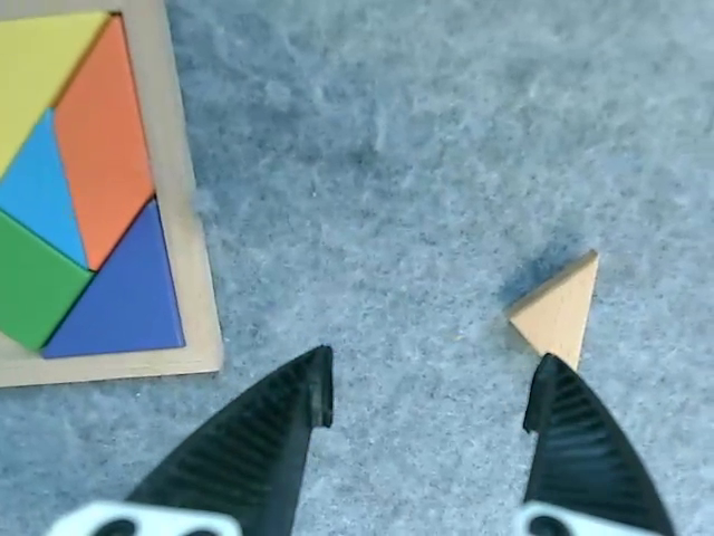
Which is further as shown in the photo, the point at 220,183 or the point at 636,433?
the point at 636,433

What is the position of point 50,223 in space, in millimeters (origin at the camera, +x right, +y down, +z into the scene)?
(-98, -14, 154)

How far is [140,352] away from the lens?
0.166 meters

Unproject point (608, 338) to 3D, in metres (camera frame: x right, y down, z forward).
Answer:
(0.082, 0.024, 0.175)

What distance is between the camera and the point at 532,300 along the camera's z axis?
6.40 inches

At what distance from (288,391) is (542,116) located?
0.113 meters

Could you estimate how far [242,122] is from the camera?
0.509 feet

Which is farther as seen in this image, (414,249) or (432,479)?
(432,479)

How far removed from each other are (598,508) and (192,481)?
0.064 meters

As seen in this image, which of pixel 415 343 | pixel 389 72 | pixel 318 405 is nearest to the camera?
pixel 318 405

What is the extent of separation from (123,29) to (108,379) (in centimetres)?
10.9

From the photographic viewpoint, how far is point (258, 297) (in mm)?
170

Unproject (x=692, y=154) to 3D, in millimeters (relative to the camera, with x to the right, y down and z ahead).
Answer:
(101, -36, 159)

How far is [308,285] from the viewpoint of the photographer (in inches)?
6.64

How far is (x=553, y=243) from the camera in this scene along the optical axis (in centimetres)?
16.6

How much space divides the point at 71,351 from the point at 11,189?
0.054 meters

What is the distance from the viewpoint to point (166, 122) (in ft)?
0.485

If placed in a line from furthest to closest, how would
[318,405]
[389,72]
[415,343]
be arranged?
1. [415,343]
2. [389,72]
3. [318,405]

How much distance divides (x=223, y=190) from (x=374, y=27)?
6.7 cm

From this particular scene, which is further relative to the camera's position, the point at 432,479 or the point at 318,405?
the point at 432,479

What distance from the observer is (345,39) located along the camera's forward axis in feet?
0.491

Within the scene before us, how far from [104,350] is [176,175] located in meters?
0.063

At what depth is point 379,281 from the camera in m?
0.169
